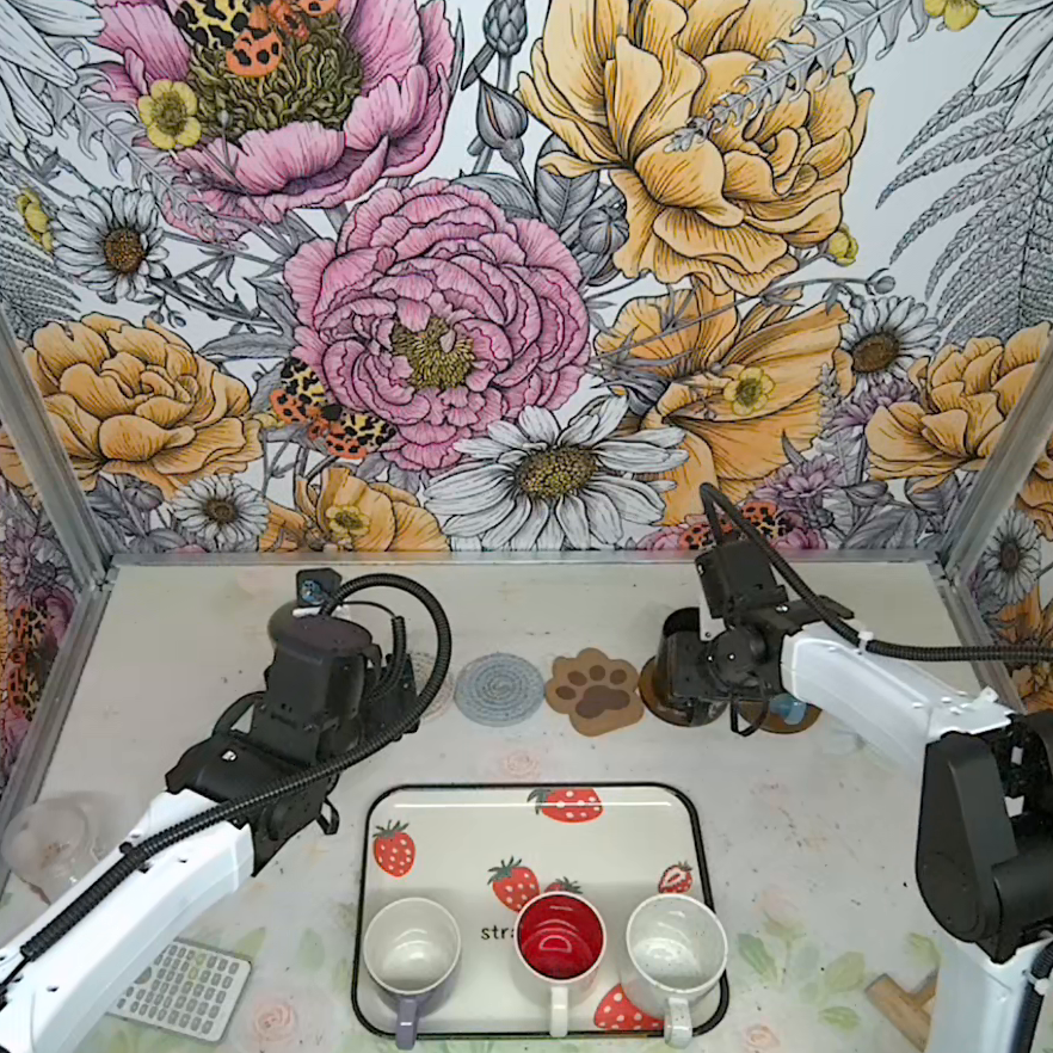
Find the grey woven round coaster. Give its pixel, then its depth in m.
(499, 688), 1.102 m
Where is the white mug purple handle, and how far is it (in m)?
(413, 944), 0.879 m
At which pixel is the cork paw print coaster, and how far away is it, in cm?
(601, 694), 109.8 cm
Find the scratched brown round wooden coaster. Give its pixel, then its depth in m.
(648, 688), 1.085 m
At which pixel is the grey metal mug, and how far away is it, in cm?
(289, 626), 102.8 cm
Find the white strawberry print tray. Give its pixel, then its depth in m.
(484, 850), 0.957 m
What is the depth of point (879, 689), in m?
0.627
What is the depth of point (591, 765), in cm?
104.5
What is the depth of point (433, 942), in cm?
88.1
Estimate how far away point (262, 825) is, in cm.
55.9
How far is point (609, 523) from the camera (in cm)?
125.7
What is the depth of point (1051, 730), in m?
0.546
